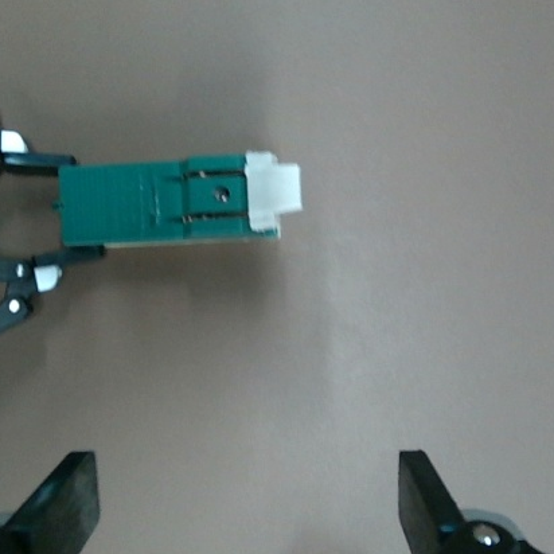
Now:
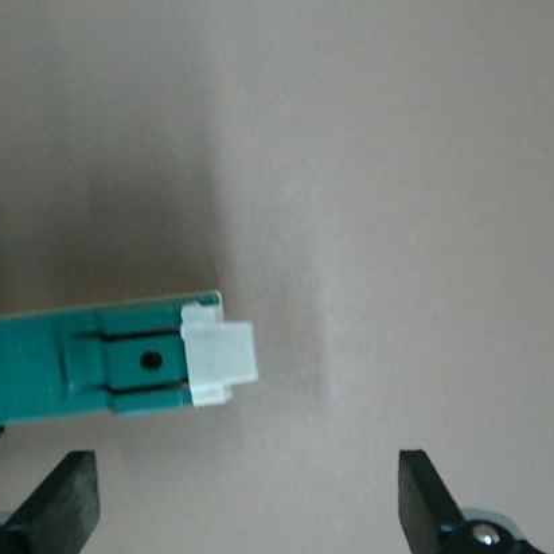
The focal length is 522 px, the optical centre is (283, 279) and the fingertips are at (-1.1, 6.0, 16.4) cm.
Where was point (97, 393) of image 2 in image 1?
[176, 223]
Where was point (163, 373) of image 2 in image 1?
[229, 203]
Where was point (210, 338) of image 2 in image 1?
[267, 176]
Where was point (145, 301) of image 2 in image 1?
[218, 154]
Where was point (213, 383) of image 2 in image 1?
[266, 211]
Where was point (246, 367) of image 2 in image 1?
[293, 199]
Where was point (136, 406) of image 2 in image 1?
[206, 232]
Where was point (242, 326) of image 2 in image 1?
[292, 167]
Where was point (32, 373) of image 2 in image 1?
[130, 204]
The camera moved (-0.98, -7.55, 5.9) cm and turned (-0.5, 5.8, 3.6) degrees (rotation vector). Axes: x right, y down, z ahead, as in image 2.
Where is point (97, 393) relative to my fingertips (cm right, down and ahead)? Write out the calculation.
Same point in image 1: (176, 223)
Lens distortion: small
Without the rotation = (176, 223) rotated by (0.5, -5.8, -3.6) degrees = (116, 226)
Parallax in y = 226 - 393 = -167 px
Pixels from centre = 226 - 279 = -53 px
Depth = (focal length · move down - pixels from centre · move ahead) / parallax = (522 · (-7.55) - (-53) · 5.9) / (-167) = (-3941.1 - (-312.7)) / (-167) = -3628.4 / (-167) = 21.7 cm
Right of the camera = (x - centre x) · depth / focal length = (97 - 283) · 21.7 / 522 = -7.7 cm
Down from the camera = (y - centre y) · depth / focal length = (393 - 279) · 21.7 / 522 = 4.7 cm
Offset = (right, down, depth) - fingertips = (-7.7, 4.7, 21.7) - (-1.1, 6.0, 16.4) = (-6.6, -1.3, 5.3) cm
Between the fingers? no
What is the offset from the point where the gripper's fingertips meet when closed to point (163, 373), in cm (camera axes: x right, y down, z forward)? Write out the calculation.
Same point in image 1: (229, 203)
Lens distortion: small
Without the rotation = (229, 203) rotated by (0.5, -5.8, -3.6) degrees = (170, 202)
Parallax in y = 202 - 373 = -171 px
Pixels from centre = 202 - 279 = -77 px
Depth = (focal length · move down - pixels from centre · move ahead) / parallax = (522 · (-7.55) - (-77) · 5.9) / (-171) = (-3941.1 - (-454.3)) / (-171) = -3486.8 / (-171) = 20.4 cm
Right of the camera = (x - centre x) · depth / focal length = (163 - 283) · 20.4 / 522 = -4.7 cm
Down from the camera = (y - centre y) · depth / focal length = (373 - 279) · 20.4 / 522 = 3.7 cm
Offset = (right, down, depth) - fingertips = (-4.7, 3.7, 20.4) - (-1.1, 6.0, 16.4) = (-3.6, -2.3, 4.0) cm
Between the fingers? no
